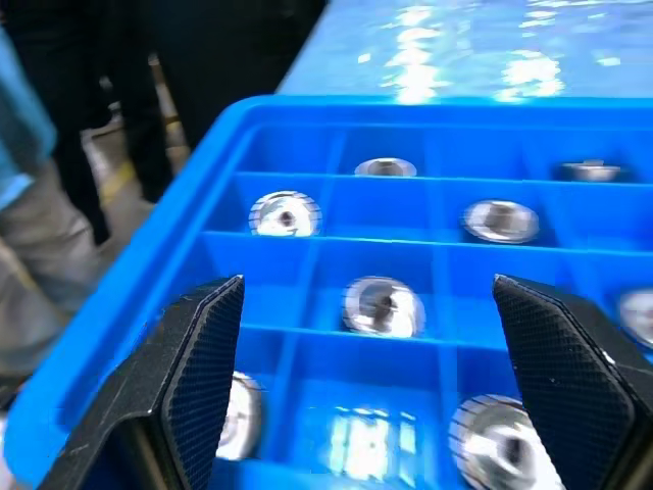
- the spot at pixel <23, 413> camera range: 11.1 centimetres
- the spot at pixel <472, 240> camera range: 19.7 centimetres
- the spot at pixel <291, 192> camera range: 21.2 centimetres
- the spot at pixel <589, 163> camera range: 22.1 centimetres
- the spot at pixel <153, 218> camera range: 17.0 centimetres
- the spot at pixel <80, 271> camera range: 95.1 centimetres
